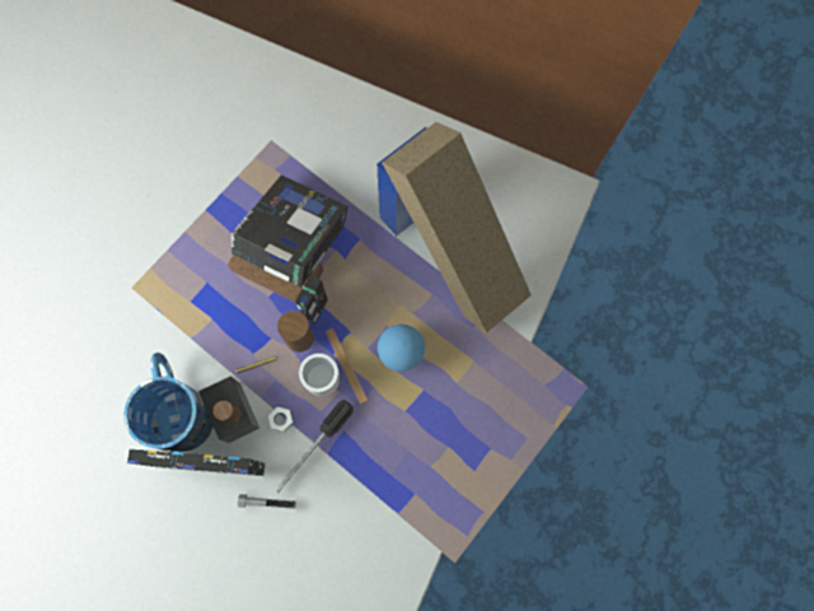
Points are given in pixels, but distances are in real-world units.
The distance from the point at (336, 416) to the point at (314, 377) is 6 centimeters.
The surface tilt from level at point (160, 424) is 1 deg.
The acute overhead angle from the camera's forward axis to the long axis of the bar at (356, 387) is 30 deg.
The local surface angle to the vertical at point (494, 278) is 40 deg.
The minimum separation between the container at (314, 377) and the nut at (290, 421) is 3 centimeters.
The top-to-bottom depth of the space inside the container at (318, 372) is 5 centimeters.
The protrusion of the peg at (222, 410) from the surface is 5 centimeters.
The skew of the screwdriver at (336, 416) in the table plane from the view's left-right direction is 51 deg.
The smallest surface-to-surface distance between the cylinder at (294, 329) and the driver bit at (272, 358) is 2 centimeters.
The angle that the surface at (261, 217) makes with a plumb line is 67 deg.
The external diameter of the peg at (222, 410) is 2 centimeters.
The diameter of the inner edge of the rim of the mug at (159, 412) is 7 centimeters.
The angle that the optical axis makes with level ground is 76 deg.
